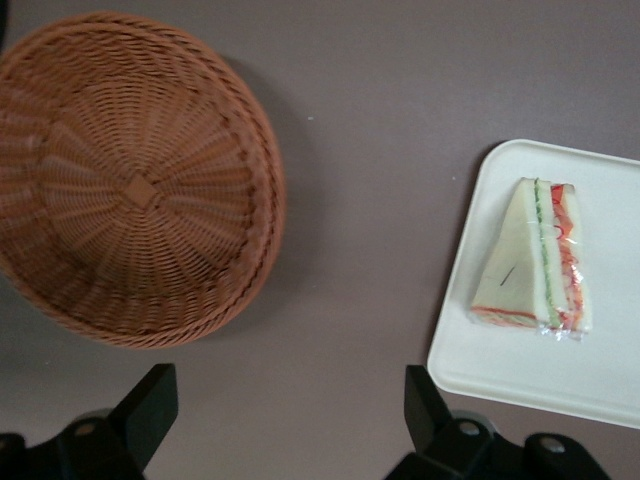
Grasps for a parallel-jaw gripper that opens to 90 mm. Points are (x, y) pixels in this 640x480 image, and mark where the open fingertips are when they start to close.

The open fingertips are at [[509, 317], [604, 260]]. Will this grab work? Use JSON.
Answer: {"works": false, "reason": "slips"}

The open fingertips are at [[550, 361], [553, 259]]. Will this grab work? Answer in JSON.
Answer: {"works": false, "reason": "slips"}

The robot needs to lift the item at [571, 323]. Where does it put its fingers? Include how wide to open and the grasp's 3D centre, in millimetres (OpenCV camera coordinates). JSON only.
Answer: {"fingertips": [[498, 329], [608, 294]], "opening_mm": 88, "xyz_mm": [185, 54, 312]}

